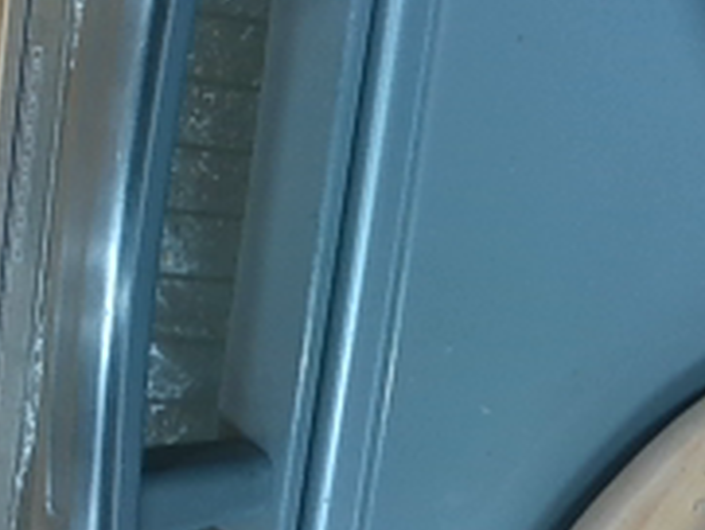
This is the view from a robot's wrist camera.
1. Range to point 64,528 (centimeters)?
20.4 cm
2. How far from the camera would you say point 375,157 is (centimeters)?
22.4 cm
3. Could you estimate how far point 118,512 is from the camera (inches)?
7.9 in
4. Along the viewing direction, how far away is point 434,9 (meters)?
0.224 m
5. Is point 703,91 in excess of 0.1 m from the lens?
yes
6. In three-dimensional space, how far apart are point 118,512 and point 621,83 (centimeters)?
13.0 cm
